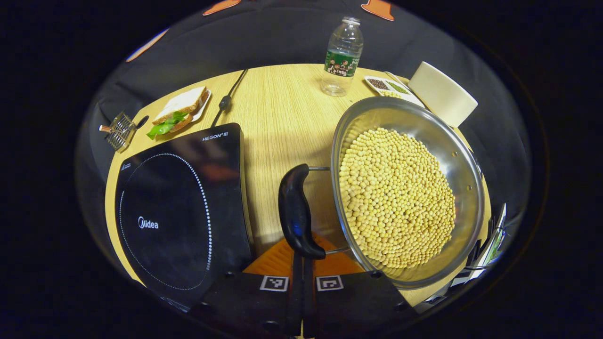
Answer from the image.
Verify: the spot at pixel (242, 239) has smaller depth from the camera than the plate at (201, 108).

Yes.

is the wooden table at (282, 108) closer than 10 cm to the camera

No.

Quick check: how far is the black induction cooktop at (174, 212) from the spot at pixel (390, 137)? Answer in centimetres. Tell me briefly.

Straight line: 27.0 cm.

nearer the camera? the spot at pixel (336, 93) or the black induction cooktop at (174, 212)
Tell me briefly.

Should be the black induction cooktop at (174, 212).

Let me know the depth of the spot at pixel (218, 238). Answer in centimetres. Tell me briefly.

Depth: 9.4 cm.

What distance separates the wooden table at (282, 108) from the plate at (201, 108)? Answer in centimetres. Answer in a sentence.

I'd say 14.5 cm.

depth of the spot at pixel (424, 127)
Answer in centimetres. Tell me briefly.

Approximately 15.8 cm.

